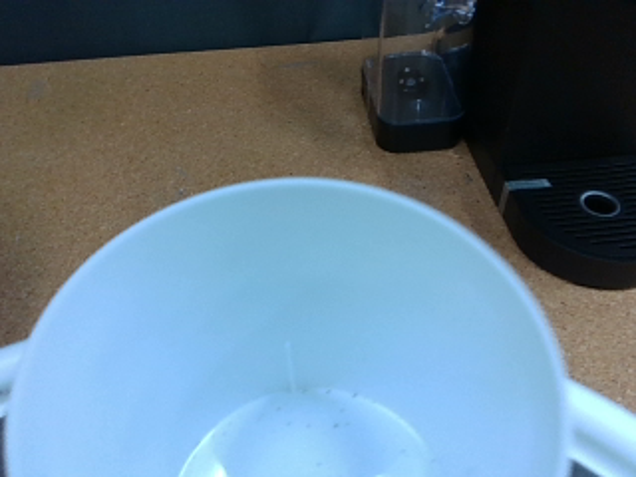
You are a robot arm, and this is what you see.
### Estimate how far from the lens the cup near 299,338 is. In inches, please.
That's 5.4 in.

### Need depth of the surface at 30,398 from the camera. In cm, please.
Around 8.5 cm.

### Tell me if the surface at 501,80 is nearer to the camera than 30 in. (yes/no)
Yes

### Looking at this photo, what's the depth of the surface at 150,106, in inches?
Close to 23.3 in.

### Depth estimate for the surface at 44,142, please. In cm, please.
It's 55.1 cm away.

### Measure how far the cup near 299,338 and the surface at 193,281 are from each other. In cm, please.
That's roughly 3.2 cm.

